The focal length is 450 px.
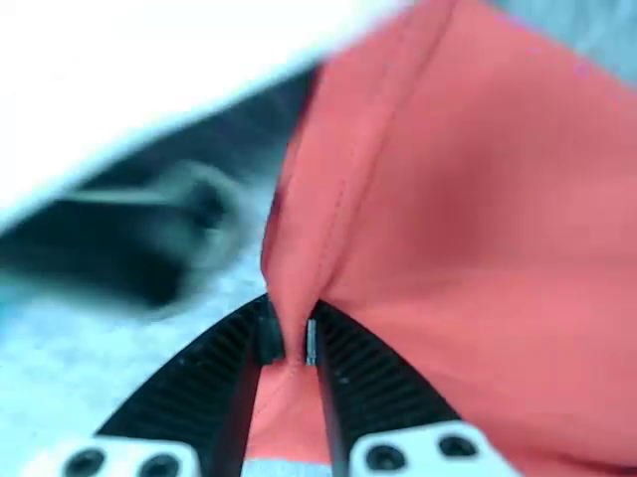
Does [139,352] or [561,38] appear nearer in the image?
[561,38]

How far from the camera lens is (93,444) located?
0.242 ft

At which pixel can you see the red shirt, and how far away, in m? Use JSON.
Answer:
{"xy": [469, 228], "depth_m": 0.127}

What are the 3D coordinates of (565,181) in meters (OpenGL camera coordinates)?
(0.068, 0.014, -0.120)

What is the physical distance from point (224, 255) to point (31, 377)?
9.2cm

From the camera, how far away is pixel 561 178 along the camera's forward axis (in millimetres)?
120

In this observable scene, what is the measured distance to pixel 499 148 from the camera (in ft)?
0.380

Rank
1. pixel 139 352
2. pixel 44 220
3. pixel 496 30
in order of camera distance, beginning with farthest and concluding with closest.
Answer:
pixel 139 352
pixel 44 220
pixel 496 30

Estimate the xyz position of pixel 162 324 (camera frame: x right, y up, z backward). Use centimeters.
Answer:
(-4.8, -3.1, -15.2)

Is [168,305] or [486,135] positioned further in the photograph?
[168,305]

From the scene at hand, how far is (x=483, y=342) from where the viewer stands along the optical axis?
141 millimetres

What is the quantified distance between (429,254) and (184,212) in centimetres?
7.1

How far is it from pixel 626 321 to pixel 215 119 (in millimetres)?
131

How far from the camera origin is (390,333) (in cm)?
14.1

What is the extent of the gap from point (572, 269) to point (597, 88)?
0.169 feet

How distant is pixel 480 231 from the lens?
0.128 meters

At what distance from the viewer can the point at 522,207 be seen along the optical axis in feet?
0.407

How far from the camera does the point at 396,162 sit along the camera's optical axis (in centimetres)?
11.7
